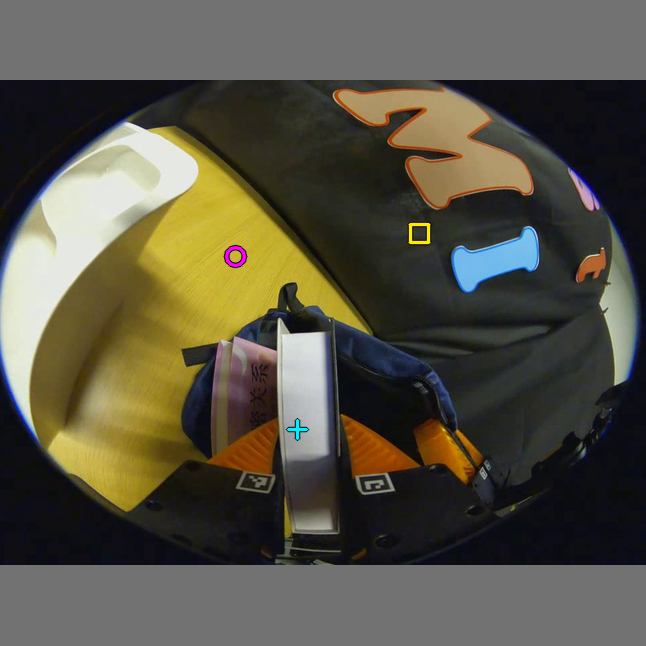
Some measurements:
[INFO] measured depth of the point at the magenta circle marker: 34.8 centimetres
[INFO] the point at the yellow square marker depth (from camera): 39.6 centimetres
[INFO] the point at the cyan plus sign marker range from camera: 10.6 centimetres
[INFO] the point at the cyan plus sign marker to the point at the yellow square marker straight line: 46.4 centimetres
